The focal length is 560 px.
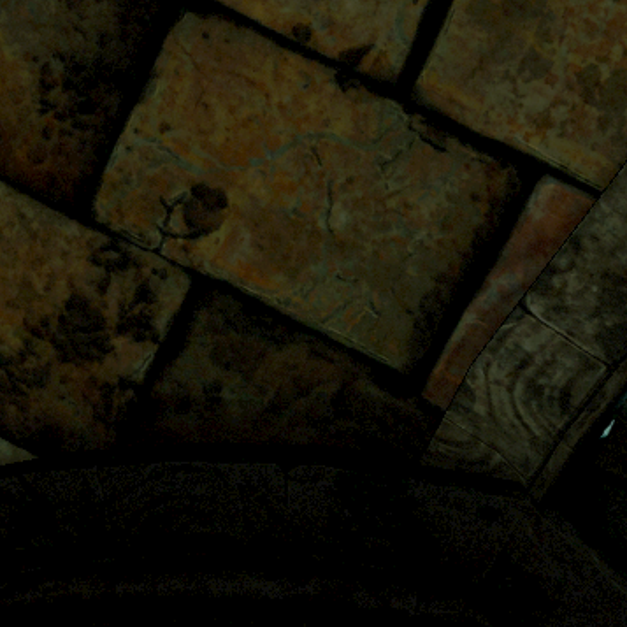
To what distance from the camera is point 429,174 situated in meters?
1.42

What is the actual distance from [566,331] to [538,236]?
10.1 inches

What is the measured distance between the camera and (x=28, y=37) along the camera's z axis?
5.12 feet

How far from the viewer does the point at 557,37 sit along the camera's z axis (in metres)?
1.31

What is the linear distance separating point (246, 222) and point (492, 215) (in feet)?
2.13

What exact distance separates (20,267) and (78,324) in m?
0.22

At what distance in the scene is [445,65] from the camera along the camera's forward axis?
1372 mm

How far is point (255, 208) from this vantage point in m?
1.51

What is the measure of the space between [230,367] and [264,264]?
0.30 metres

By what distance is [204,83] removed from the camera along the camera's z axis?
1492 mm

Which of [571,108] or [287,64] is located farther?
[287,64]

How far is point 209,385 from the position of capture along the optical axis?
1.60 metres

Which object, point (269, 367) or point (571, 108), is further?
point (269, 367)

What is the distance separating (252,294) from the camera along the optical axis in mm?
1547

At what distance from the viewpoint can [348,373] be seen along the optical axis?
5.01ft

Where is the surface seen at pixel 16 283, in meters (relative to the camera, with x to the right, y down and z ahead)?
(-0.81, -0.09, 1.66)

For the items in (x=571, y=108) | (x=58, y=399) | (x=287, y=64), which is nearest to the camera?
(x=571, y=108)

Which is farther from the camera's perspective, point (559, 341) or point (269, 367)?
point (269, 367)

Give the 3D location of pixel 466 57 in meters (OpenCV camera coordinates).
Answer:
(0.39, -0.65, 1.36)

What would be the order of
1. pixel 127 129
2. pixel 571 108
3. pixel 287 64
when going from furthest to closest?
1. pixel 127 129
2. pixel 287 64
3. pixel 571 108

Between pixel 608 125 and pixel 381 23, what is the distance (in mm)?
631

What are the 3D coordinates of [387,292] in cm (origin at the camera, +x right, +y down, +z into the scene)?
(20, -6, 148)

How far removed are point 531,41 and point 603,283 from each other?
2.10 feet
